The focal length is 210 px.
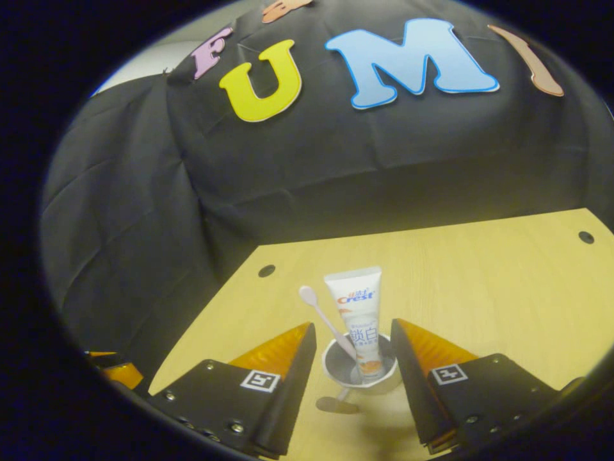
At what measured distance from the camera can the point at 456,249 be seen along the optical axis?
372 mm

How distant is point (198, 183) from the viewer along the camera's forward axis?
0.841m

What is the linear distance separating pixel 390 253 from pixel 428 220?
0.160 m

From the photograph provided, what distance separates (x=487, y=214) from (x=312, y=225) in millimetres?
543

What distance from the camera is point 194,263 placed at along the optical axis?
0.887 m

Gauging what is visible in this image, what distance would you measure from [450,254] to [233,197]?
29.99 inches

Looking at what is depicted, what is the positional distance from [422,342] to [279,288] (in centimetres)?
43.2

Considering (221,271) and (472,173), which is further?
(221,271)

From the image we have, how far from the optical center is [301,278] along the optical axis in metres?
0.498

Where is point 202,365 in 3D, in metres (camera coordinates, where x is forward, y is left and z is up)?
(0.070, 0.056, -0.072)

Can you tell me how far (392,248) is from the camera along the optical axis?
484mm

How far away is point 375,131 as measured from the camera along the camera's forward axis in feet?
1.372

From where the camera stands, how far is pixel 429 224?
49.4 centimetres

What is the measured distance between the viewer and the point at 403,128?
38.2cm

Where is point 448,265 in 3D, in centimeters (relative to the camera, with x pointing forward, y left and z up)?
(34.2, -28.6, -8.2)

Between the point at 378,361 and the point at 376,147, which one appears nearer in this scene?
the point at 378,361

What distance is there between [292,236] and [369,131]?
0.487 meters

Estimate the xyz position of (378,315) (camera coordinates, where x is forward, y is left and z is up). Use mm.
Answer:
(165, -63, -89)

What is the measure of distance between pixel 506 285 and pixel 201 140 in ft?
3.485

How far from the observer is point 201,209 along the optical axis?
94.5 cm

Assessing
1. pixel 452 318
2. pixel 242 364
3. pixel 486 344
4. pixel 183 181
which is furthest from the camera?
pixel 183 181

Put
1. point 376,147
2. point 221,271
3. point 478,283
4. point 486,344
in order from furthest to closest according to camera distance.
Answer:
point 221,271 > point 376,147 > point 478,283 > point 486,344
